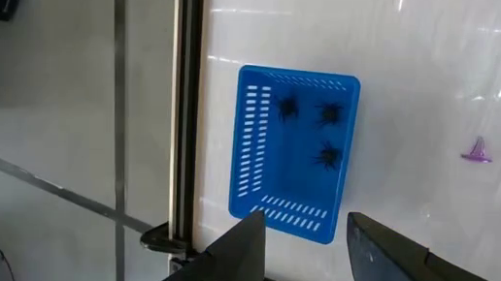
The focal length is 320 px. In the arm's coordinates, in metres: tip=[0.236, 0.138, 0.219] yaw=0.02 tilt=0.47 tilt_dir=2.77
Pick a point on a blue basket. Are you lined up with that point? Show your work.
Blue basket: pixel (295, 152)
Where the gripper would land: (387, 153)
Gap right in the picture ≈ -0.095 m
Gap up in the picture ≈ -0.002 m
Picture right, in the arm's axes = (cos(yaw), sin(yaw)) = (cos(0.02), sin(0.02)) = (1.000, 0.020)
Picture up, in the arm's axes = (-sin(yaw), cos(yaw)) = (-0.020, 1.000)
Move = gap right * picture right + gap up * picture up = -0.095 * (1.000, 0.020) + (-0.002) * (-0.020, 1.000) = (-0.095, -0.004) m
Goal = tip + move = (0.236, 0.138) + (-0.095, -0.004) = (0.141, 0.134) m
Length of the move = sqrt((-0.095)^2 + (-0.004)^2) = 0.095 m
Lined up (within 0.02 m)? 0.095 >= 0.02, so no
